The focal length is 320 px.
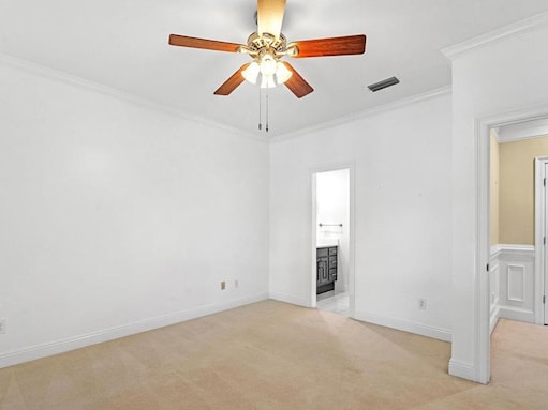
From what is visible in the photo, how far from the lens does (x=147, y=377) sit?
257 cm

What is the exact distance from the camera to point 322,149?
4.72 meters

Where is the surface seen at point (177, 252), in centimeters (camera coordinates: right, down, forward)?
(-121, 59, 400)

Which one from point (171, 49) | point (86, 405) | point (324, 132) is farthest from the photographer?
point (324, 132)

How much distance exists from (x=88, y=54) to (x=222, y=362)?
2915 millimetres

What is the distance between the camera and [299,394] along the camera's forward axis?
2.38 meters

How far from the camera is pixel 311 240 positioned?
486 cm

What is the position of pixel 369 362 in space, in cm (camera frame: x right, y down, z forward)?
(84, 140, 294)

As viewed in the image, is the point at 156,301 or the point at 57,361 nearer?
the point at 57,361

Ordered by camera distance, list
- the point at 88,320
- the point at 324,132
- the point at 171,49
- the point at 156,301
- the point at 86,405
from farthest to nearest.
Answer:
the point at 324,132
the point at 156,301
the point at 88,320
the point at 171,49
the point at 86,405

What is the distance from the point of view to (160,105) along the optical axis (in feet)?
12.5

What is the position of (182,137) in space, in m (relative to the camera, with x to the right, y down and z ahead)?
(-1.18, -0.87, 4.10)

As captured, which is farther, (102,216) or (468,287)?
(102,216)

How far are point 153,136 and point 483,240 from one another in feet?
11.3

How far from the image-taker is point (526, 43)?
245 centimetres

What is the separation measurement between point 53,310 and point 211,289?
190 cm

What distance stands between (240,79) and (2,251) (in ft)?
8.09

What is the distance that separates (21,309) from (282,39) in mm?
3090

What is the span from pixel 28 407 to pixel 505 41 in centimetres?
430

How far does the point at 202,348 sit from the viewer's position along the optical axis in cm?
317

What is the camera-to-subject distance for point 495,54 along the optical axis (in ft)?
8.45

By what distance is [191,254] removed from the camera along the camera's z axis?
164 inches

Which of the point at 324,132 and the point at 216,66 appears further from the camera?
the point at 324,132
